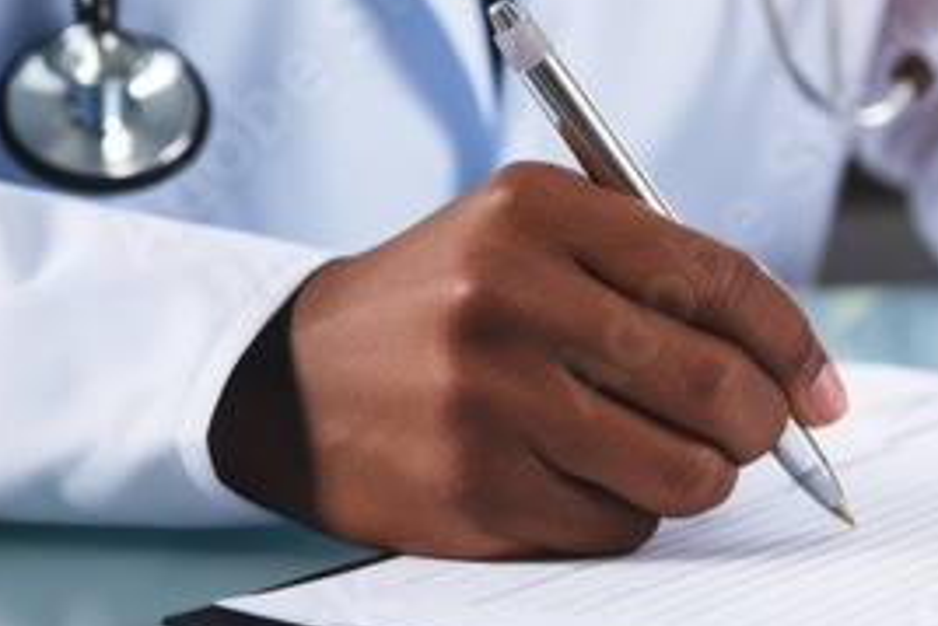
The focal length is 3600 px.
<question>What distance separates the stethoscope chest piece at (103, 110) from the silver pen at (631, 183)? I need it in centimetres. Leave out the unit.</question>
<answer>21.0</answer>
<question>Please estimate the real-world length of the silver pen at (631, 183), taking its longest visible dimension. I need it in centimetres. Leave out the unit.</question>
<answer>13.4</answer>
<question>How far away from the viewer does the silver pen at (631, 183) sit? I need it in centimetres. Leave out the unit.</question>
<answer>78.3</answer>
